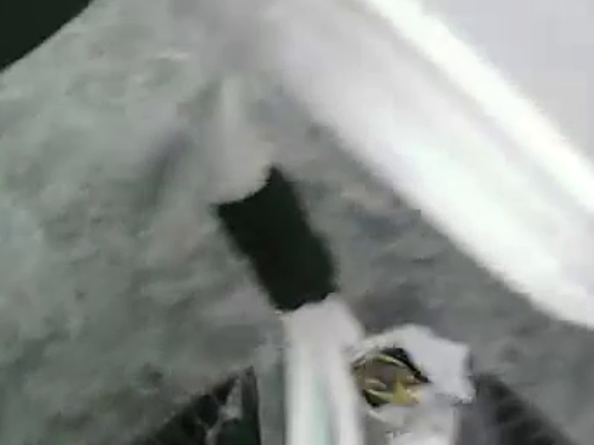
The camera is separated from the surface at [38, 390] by 0.213m.
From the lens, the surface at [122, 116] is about 0.249m away.
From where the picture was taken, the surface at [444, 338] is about 0.224m away.
